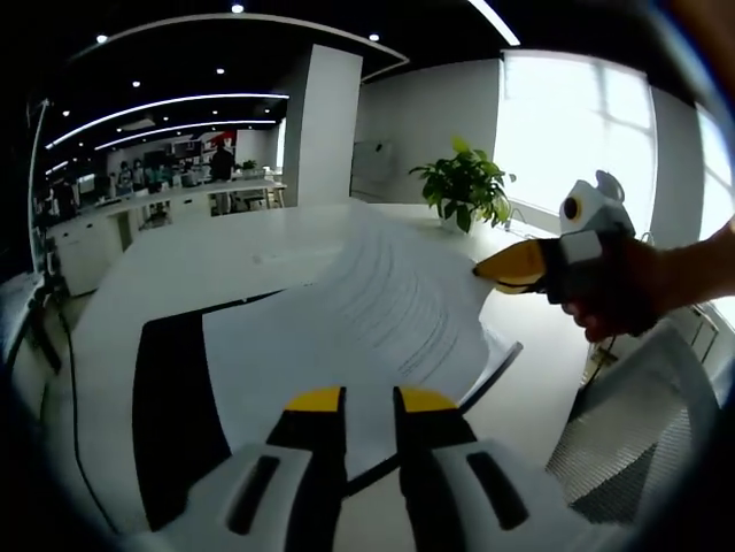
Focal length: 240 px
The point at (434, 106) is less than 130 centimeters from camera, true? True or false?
False.
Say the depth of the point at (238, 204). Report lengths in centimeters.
It's about 365.6 centimeters away.
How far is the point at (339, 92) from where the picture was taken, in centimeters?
I'd estimate 231.3 centimeters.
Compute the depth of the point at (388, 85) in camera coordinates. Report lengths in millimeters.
Approximately 2907 millimeters.
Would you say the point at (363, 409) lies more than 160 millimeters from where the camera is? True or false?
True.
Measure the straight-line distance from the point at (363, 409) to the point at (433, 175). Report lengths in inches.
roughly 34.6 inches
